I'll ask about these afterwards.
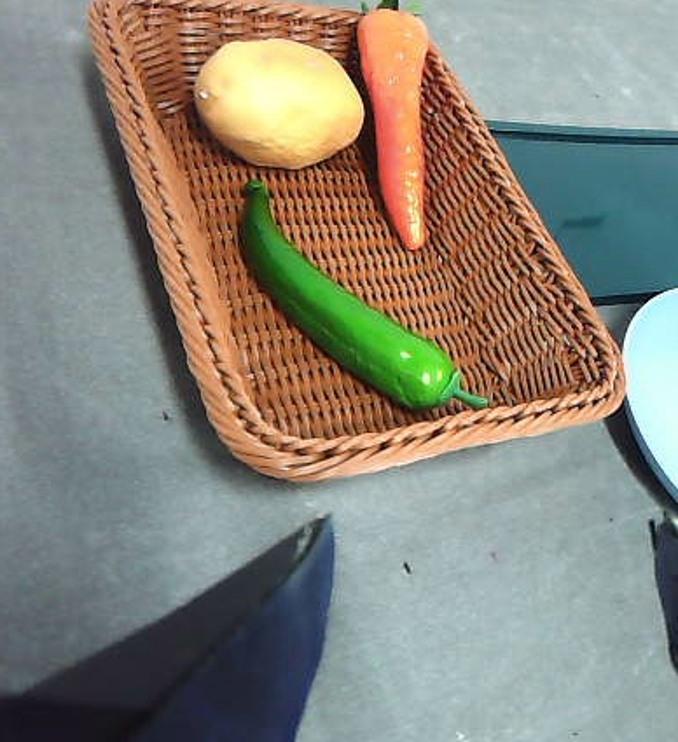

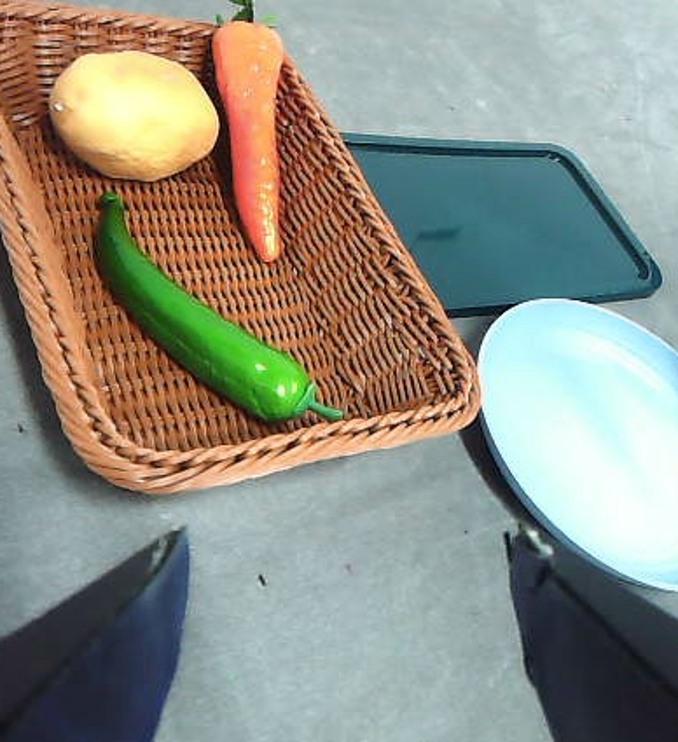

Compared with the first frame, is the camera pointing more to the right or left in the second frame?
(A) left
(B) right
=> (B)
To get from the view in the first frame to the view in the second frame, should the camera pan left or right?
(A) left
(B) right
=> (B)
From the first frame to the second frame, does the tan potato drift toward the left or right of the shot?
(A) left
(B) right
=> (A)
